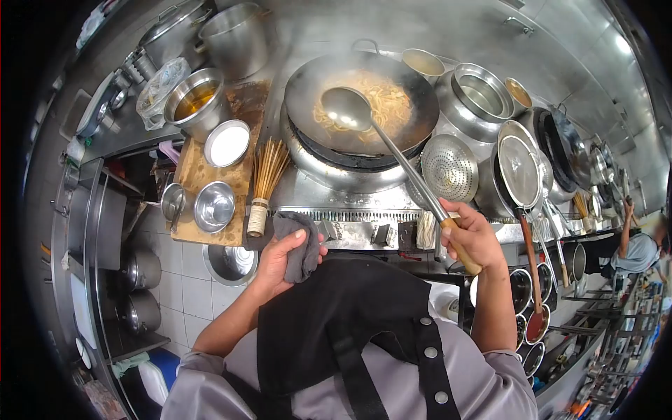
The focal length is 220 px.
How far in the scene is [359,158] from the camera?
1.925ft

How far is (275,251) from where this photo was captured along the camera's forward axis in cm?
30.8

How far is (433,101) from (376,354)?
0.625 meters

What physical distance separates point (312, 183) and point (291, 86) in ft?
1.013

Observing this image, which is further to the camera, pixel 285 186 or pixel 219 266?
pixel 219 266

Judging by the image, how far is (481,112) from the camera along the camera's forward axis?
2.302 feet

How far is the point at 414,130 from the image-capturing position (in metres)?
0.547

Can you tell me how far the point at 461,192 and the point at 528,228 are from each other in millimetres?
265

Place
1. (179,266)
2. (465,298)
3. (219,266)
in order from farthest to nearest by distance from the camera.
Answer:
(179,266) → (219,266) → (465,298)

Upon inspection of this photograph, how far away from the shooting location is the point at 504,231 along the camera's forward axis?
25.35 inches

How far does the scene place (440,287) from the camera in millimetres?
1087

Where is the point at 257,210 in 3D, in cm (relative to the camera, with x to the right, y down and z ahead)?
(-26.2, 1.0, 53.4)

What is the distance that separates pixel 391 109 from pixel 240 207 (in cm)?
53.8

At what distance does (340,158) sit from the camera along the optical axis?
0.585 meters

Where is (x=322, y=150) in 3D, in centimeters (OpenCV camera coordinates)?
(-9.3, -15.6, 58.4)

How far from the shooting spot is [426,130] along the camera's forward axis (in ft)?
1.760

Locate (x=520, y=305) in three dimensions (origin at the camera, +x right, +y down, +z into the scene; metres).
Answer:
(0.562, 0.337, 0.518)

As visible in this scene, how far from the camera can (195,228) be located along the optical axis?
1.766 feet

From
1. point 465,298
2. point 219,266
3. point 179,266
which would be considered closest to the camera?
point 465,298

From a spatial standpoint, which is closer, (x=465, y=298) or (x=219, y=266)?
(x=465, y=298)

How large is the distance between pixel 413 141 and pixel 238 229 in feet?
1.782

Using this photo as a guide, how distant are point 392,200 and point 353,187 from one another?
0.429 feet
